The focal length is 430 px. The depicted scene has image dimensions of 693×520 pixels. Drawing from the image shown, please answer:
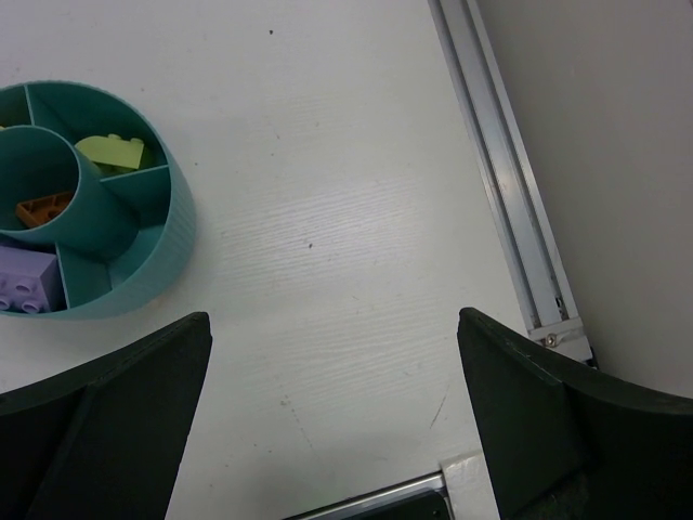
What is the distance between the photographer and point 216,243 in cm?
35.6

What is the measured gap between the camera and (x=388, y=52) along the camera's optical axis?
16.10 inches

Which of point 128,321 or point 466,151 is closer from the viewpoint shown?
point 128,321

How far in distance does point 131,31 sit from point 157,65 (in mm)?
40

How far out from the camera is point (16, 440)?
0.06 metres

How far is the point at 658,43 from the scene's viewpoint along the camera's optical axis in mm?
298

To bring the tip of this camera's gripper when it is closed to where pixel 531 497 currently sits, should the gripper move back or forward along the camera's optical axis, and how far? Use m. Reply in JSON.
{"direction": "back", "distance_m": 0.059}

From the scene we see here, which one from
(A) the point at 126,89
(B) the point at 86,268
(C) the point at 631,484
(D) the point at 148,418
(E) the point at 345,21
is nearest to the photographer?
(C) the point at 631,484

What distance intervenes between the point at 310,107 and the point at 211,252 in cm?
15.8

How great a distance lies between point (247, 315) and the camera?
1.145ft

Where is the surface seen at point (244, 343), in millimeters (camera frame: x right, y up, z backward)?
(-84, -65, -345)

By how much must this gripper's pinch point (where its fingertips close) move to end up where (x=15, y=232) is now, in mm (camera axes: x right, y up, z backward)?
(-170, 35, -73)

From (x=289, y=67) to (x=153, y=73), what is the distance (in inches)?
4.72

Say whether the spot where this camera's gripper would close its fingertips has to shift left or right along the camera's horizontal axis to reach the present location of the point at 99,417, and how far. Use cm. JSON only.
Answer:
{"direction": "left", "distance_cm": 4.4}

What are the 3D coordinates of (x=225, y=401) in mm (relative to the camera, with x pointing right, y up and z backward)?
(-97, -109, -336)

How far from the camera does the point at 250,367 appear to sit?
0.34 m

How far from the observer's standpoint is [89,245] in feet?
0.89

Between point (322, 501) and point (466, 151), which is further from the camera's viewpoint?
point (466, 151)

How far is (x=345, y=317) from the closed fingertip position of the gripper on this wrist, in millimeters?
212

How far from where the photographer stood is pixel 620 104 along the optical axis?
0.34 meters

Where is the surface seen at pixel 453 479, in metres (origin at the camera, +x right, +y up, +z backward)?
(0.085, -0.176, -0.346)

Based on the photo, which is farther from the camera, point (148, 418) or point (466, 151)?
point (466, 151)

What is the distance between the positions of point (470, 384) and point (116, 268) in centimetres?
27.9

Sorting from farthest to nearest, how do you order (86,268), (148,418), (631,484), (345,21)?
1. (345,21)
2. (86,268)
3. (148,418)
4. (631,484)

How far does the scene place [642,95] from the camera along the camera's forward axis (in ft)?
1.04

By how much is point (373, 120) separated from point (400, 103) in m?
0.03

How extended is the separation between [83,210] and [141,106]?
166 millimetres
